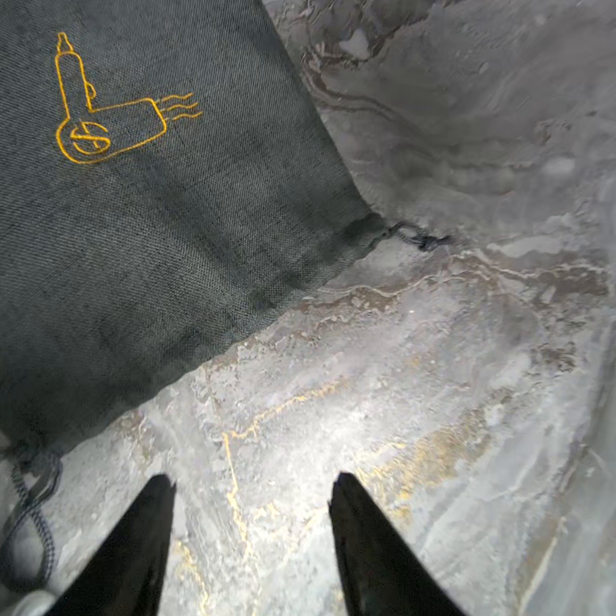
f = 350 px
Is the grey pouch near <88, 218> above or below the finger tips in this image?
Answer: The grey pouch near <88, 218> appears above the finger tips in the image.
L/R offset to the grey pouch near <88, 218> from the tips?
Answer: The lateral shift required before the jaws line up with the grey pouch near <88, 218> is 7.9 centimeters to the left.
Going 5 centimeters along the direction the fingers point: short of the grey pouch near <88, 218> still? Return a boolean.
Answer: True
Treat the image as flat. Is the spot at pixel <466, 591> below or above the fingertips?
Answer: In the image, the spot at pixel <466, 591> is below the fingertips.
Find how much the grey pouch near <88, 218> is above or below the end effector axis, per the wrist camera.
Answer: For the arm to point straight at the grey pouch near <88, 218>, its up/down shift in the gripper's own frame is 4.5 centimeters up.
